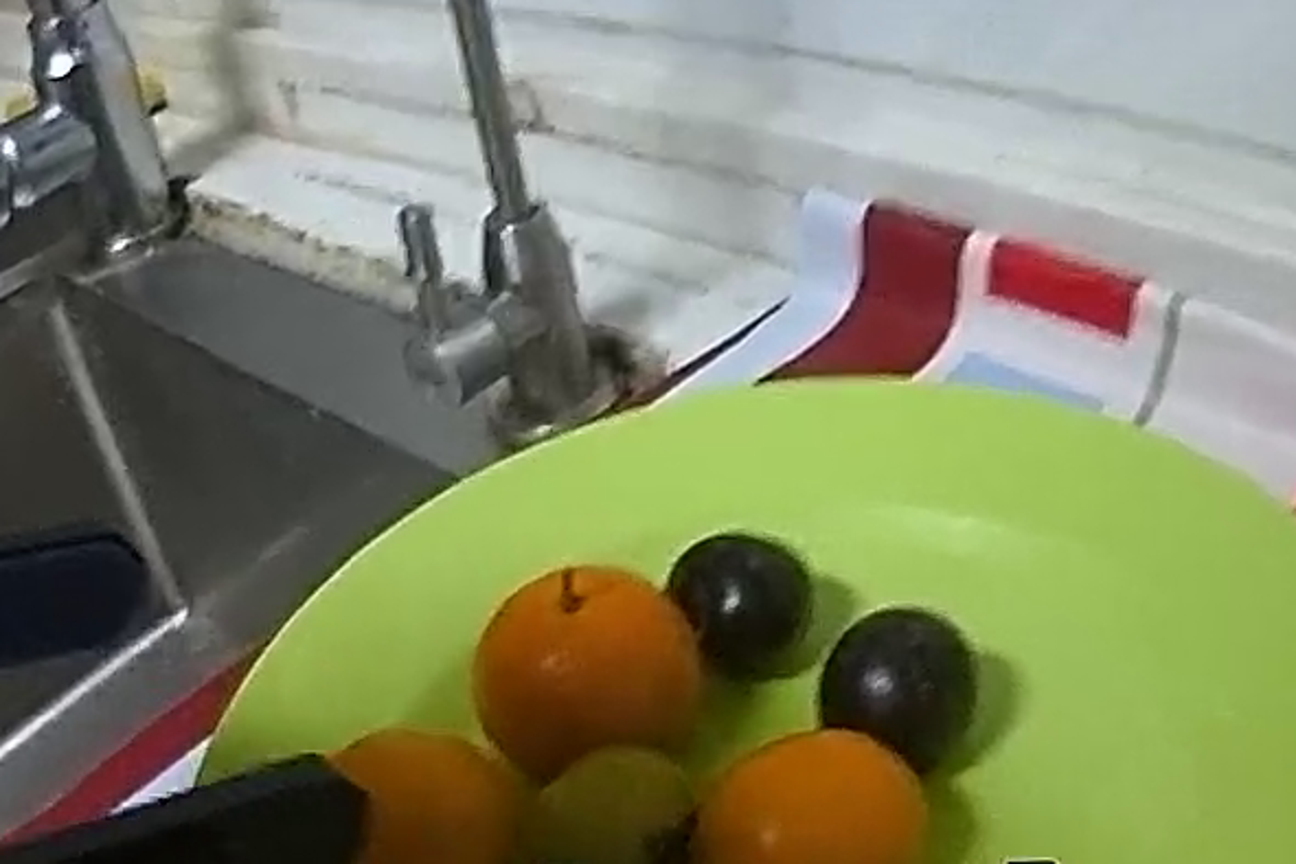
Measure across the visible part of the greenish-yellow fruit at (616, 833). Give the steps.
Physical size ~ 2.6 cm
Edge pixels: (527, 825), (688, 840)
Apparent size = sqrt((688 - 527)**2 + (840 - 825)**2) = 162 px
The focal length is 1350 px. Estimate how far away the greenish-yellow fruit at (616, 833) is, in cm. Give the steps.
Depth = focal length * physical size / apparent size = 1350 * 2.6 / 162 = 21.7 cm
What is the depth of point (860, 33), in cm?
35.1
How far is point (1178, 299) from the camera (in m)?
0.311
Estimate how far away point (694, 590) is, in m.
0.248
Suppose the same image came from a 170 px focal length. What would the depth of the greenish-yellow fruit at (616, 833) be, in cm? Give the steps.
Depth = focal length * physical size / apparent size = 170 * 2.6 / 162 = 2.7 cm
